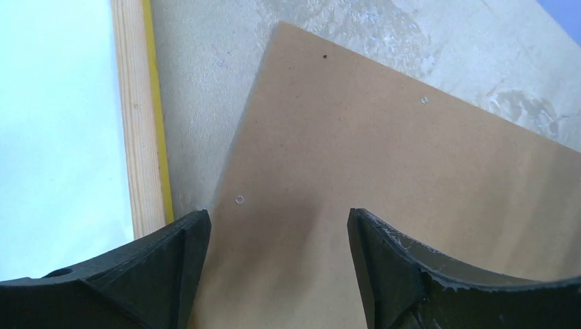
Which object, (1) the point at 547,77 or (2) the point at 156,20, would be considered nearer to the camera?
(2) the point at 156,20

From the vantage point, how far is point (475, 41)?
9.01 inches

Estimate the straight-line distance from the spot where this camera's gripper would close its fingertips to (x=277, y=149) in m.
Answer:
0.049

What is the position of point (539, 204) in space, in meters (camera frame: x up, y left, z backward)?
(-0.029, -0.190, -0.226)

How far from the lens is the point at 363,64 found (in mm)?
202

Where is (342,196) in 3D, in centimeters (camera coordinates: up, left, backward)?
(-1.8, -3.0, -18.8)

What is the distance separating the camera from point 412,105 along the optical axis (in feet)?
0.683

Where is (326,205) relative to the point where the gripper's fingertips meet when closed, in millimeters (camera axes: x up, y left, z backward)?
(1, -27, -36)

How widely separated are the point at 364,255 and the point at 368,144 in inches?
3.44

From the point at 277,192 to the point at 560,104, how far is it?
0.251 metres

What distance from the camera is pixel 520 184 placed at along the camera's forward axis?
0.224 metres

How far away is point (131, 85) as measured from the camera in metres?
0.165

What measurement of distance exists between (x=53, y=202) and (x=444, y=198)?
0.771 feet

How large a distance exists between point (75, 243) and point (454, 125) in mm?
249

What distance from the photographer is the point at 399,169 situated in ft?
0.655

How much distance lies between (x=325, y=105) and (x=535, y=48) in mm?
198

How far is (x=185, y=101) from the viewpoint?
171 mm

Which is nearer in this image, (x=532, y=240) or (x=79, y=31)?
(x=79, y=31)

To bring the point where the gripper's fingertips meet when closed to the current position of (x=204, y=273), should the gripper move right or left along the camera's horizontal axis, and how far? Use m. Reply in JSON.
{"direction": "left", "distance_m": 0.042}

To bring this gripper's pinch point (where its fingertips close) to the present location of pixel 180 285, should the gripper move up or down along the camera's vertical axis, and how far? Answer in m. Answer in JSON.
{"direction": "down", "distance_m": 0.020}

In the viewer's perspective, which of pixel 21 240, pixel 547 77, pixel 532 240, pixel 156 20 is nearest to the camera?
pixel 21 240

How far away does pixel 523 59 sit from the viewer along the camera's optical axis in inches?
9.42

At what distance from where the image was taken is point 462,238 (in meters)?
0.206

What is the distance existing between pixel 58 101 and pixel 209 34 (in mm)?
90

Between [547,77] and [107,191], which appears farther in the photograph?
[547,77]

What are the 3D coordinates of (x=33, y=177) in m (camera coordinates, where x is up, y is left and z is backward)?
(-0.005, 0.132, -0.148)

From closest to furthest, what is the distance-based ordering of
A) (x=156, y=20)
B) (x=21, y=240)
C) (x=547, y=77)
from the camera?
(x=21, y=240)
(x=156, y=20)
(x=547, y=77)
